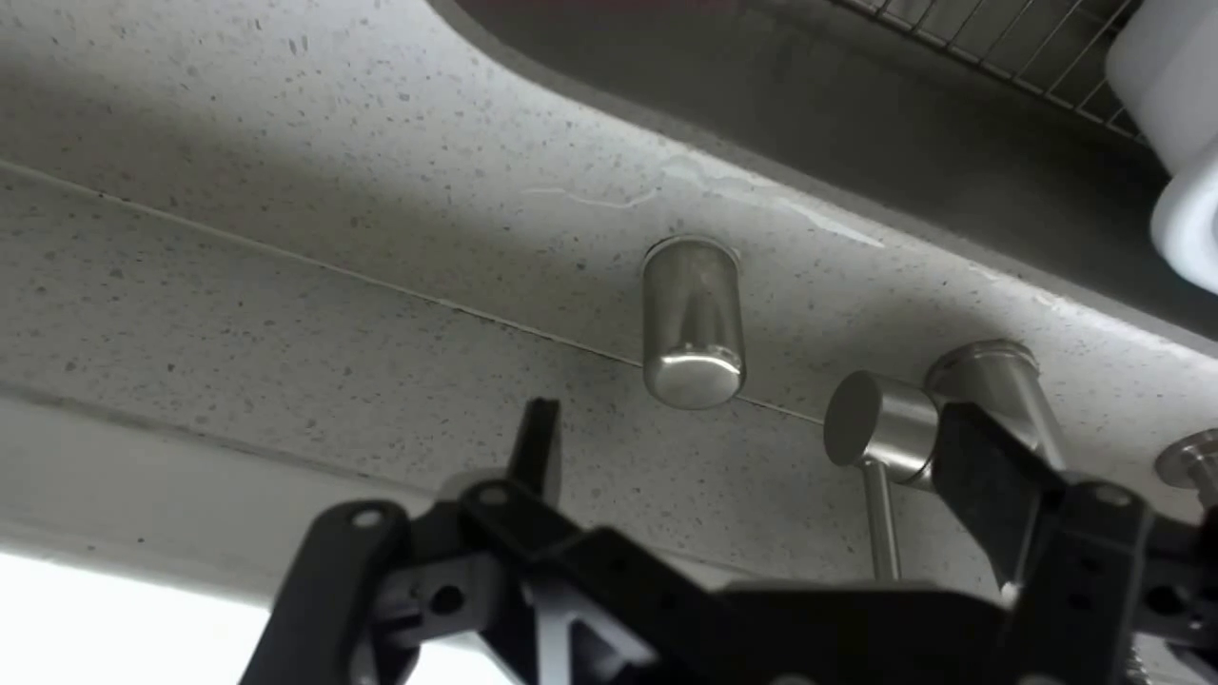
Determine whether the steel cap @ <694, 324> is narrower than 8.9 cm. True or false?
True
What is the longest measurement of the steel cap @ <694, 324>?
I'd guess 7.6 cm.
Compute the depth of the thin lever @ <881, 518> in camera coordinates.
I'd say 28.3 cm.
